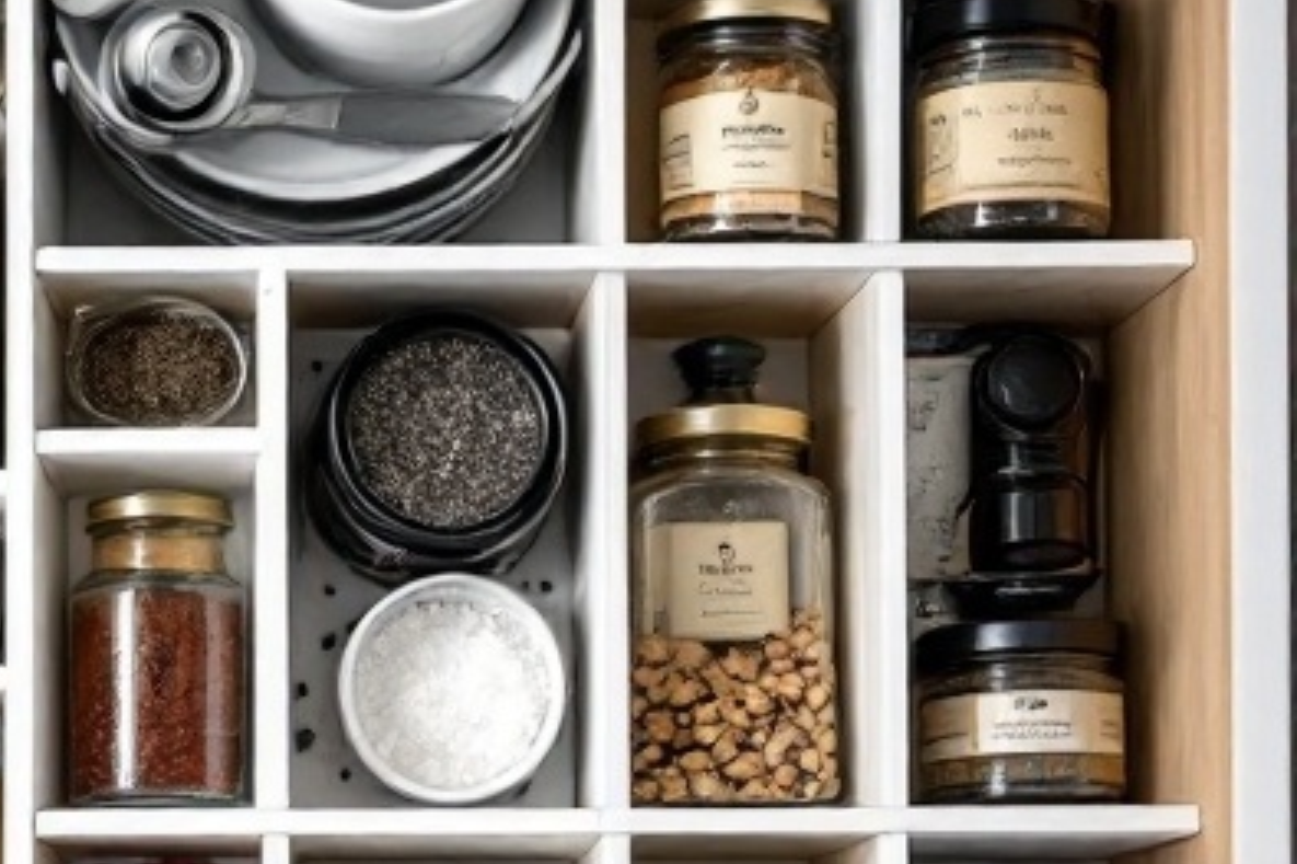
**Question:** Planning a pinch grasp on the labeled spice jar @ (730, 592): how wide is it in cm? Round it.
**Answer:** Looks like 4 cm.

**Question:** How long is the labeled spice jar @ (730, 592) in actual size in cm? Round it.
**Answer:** I'd say 10 cm.

